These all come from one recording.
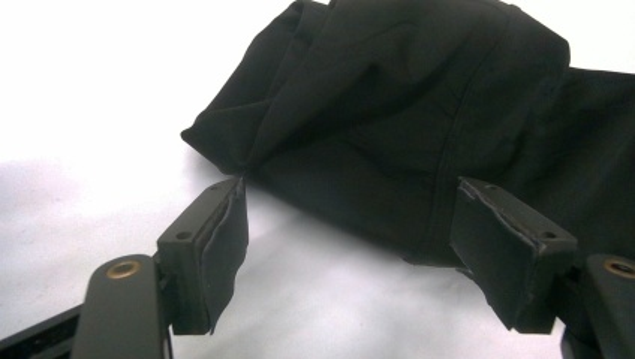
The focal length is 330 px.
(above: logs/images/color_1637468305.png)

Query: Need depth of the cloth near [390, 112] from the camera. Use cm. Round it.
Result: 16 cm
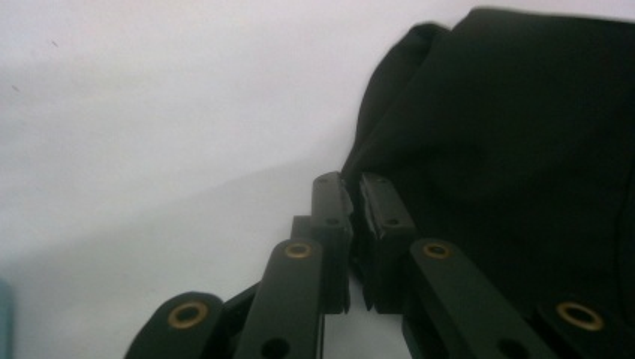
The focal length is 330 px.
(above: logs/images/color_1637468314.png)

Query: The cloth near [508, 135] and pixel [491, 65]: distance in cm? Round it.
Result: 4 cm
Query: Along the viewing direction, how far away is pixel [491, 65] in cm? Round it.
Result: 17 cm
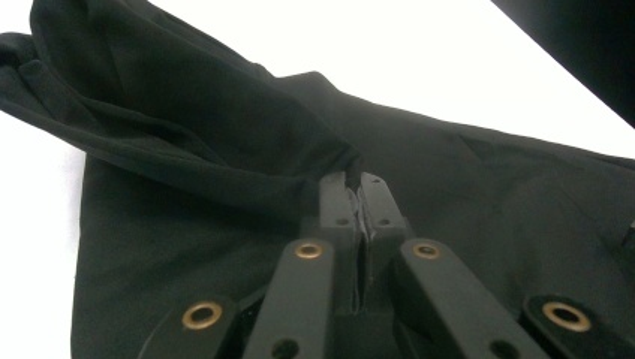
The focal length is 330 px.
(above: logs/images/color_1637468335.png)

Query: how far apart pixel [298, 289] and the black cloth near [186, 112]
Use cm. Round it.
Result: 15 cm
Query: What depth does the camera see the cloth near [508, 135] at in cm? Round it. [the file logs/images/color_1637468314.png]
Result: 15 cm
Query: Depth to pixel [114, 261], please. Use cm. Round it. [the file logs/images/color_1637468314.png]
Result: 11 cm
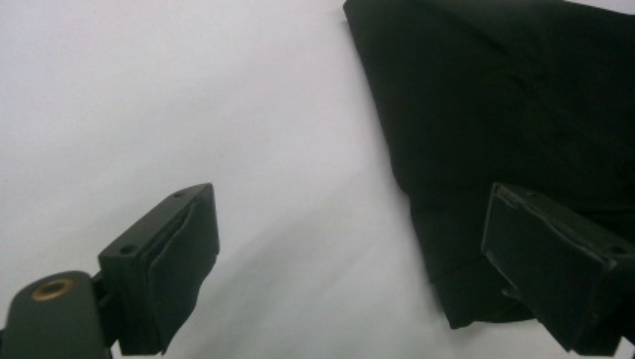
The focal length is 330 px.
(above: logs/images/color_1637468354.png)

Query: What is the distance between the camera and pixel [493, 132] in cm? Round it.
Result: 17 cm
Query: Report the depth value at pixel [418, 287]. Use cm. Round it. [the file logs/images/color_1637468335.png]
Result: 6 cm
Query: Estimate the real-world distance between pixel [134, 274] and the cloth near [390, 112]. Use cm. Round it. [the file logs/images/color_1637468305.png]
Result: 13 cm
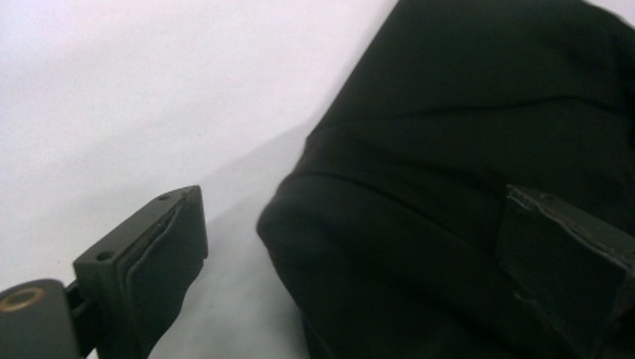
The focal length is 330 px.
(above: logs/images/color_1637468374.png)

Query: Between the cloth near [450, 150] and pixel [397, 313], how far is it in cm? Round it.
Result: 7 cm
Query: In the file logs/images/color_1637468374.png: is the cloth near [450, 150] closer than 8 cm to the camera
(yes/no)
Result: no
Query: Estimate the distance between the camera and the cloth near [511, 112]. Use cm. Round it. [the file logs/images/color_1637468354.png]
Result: 17 cm
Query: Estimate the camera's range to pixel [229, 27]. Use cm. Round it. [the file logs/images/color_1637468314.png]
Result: 16 cm
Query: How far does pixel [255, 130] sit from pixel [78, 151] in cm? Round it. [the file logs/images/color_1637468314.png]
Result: 7 cm
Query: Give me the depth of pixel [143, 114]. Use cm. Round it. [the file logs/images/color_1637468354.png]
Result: 16 cm
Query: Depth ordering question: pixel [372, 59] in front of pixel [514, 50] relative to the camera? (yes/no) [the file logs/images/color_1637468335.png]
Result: yes
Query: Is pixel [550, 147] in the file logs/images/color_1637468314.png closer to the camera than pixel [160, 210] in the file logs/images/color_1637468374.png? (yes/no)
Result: no
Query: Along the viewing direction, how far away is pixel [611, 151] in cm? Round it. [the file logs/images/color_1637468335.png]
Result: 34 cm
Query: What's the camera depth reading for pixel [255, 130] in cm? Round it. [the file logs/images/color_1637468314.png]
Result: 13 cm
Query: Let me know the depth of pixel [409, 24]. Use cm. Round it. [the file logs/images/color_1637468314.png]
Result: 18 cm
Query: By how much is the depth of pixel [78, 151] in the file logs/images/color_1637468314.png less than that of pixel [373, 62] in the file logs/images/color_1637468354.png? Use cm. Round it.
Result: 6 cm
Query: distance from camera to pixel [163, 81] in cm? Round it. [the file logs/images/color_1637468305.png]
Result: 16 cm
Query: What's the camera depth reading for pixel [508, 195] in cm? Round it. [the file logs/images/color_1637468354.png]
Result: 8 cm
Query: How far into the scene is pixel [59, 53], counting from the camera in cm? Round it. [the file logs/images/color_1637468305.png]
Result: 16 cm
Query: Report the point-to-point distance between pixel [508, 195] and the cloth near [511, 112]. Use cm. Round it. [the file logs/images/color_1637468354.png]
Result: 11 cm
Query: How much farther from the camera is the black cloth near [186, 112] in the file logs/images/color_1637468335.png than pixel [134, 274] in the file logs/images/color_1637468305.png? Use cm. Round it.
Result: 12 cm
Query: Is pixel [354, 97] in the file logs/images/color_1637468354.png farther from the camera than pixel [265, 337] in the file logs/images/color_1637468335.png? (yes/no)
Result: yes
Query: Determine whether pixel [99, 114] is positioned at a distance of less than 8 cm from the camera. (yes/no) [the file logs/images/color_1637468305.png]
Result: no
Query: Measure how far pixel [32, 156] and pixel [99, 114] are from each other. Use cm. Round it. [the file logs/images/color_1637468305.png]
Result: 3 cm
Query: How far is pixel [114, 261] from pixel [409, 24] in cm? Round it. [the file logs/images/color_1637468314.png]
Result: 18 cm
